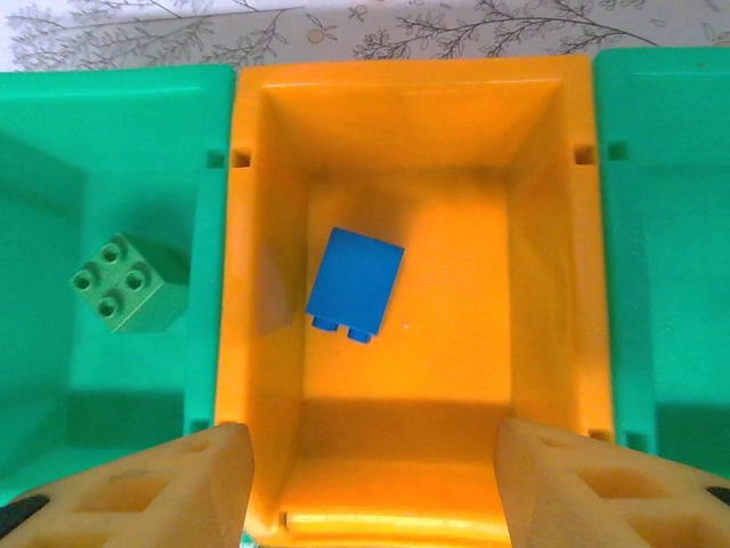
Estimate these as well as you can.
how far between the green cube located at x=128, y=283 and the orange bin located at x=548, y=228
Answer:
~0.169 m.
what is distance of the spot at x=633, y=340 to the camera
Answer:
~0.132 m.
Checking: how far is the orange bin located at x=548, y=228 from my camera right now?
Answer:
~0.161 m.
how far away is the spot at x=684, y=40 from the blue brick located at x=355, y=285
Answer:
~0.210 m.
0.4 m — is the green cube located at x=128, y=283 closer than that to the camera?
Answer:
Yes.
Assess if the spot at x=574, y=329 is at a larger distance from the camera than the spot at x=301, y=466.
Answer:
No.
